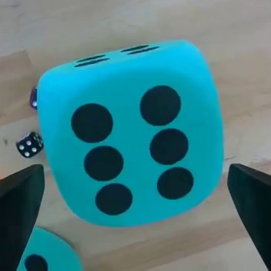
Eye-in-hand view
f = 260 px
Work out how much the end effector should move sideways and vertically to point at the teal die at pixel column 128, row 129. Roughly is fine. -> Left 0 centimetres, up 2 centimetres
